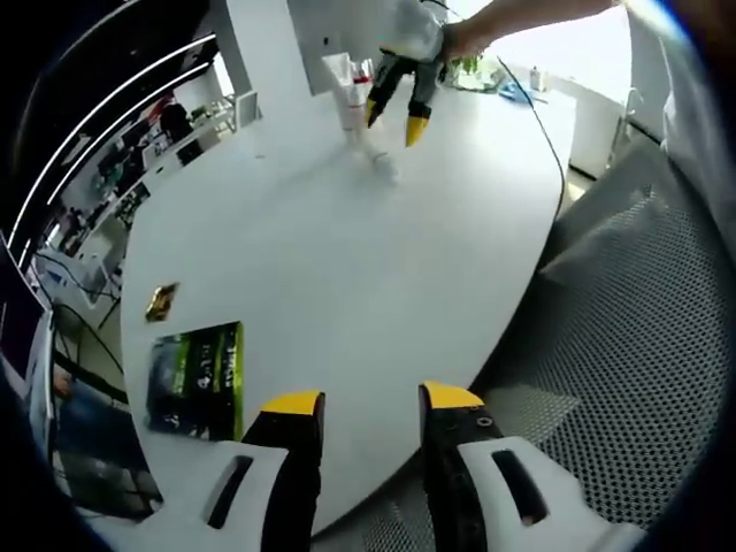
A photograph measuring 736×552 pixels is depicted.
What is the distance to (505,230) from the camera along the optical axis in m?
0.231

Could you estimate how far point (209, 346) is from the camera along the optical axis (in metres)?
0.195

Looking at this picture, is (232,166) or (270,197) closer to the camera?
(270,197)

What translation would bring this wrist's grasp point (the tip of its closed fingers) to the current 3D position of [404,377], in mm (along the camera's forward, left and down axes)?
(38, -25, 22)

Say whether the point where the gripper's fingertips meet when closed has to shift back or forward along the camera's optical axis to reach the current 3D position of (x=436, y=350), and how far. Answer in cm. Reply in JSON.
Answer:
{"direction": "forward", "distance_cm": 4.6}

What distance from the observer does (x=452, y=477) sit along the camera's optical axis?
0.152 ft

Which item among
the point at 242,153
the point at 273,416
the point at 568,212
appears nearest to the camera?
the point at 273,416

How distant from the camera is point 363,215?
276 mm

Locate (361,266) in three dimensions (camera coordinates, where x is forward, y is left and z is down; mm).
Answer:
(230, 10, -9)

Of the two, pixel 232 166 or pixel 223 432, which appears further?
pixel 232 166

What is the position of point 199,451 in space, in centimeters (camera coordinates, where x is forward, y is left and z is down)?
(13.2, 15.4, 15.6)

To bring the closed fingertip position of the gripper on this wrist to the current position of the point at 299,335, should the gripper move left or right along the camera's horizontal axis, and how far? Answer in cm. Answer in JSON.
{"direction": "left", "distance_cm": 5.9}

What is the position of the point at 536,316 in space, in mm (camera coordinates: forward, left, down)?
(174, -141, 35)

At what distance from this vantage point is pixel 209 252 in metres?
0.291

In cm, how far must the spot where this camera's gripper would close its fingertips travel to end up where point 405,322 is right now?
7.1

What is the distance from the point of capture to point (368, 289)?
213 millimetres

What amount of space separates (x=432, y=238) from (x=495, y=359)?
13.1 centimetres

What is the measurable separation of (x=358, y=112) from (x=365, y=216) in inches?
8.97

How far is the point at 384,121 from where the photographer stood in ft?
1.614

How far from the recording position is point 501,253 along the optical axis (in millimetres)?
214

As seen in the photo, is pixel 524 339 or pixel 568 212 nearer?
pixel 524 339

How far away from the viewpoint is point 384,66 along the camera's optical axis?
9.46 inches

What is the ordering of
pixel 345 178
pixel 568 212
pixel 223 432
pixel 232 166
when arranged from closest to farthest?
pixel 223 432 → pixel 568 212 → pixel 345 178 → pixel 232 166

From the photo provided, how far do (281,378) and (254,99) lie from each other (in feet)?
6.935

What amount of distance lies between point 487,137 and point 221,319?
1.719ft

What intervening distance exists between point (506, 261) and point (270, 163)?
466 millimetres
